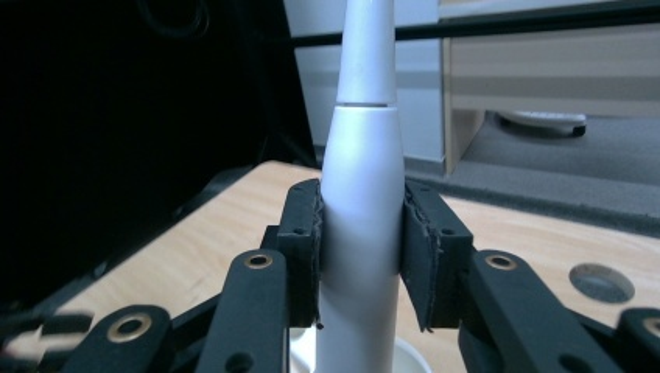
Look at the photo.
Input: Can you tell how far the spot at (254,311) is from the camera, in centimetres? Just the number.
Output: 5.6
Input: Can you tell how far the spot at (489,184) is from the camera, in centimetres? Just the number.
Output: 137.7
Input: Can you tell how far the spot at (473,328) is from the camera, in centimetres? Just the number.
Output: 7.0
